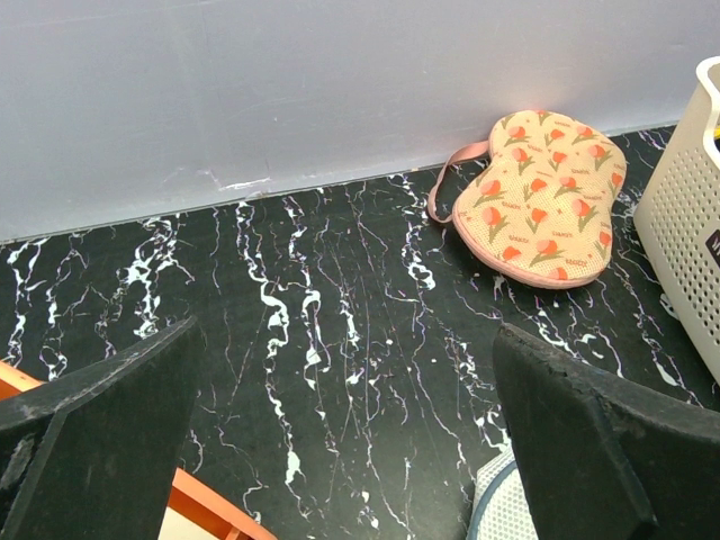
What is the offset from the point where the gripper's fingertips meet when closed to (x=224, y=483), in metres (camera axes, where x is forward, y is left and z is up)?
(0.264, 0.112, -0.163)

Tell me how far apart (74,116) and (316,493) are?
1.565ft

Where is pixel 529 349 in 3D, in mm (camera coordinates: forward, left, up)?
(119, -41, -19)

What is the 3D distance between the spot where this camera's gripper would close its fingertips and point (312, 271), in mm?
419

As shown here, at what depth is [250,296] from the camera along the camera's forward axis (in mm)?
542

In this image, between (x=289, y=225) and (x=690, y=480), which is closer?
(x=690, y=480)

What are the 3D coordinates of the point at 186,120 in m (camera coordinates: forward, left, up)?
(0.576, 0.207, 0.178)

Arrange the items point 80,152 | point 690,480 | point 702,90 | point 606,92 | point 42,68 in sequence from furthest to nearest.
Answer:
point 606,92 > point 80,152 > point 42,68 > point 702,90 > point 690,480

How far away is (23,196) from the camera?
1.933ft

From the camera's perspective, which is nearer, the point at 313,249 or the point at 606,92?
the point at 313,249

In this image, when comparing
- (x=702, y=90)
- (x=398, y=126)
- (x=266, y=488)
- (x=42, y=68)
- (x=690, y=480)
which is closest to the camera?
(x=690, y=480)

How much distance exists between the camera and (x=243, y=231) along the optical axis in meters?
0.608

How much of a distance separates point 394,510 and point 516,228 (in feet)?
1.061

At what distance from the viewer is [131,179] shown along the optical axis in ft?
2.003

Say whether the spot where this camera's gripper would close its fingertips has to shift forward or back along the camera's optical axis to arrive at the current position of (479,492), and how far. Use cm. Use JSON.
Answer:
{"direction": "forward", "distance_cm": 23.7}

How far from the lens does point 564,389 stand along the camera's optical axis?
98mm

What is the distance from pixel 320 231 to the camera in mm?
607

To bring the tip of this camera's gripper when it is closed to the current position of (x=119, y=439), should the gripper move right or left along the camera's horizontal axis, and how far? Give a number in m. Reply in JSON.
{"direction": "left", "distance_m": 0.044}

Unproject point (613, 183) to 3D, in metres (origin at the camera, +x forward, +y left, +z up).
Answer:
(0.607, -0.316, 0.107)

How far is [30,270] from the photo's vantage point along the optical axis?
1.867 feet

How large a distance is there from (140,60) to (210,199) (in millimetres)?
188

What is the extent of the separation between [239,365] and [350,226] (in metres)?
0.224

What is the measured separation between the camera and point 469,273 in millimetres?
561

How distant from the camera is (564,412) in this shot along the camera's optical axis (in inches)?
3.86

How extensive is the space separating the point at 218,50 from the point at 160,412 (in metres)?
0.507

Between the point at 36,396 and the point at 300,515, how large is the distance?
14.12 inches

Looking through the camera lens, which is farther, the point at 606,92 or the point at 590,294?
the point at 606,92
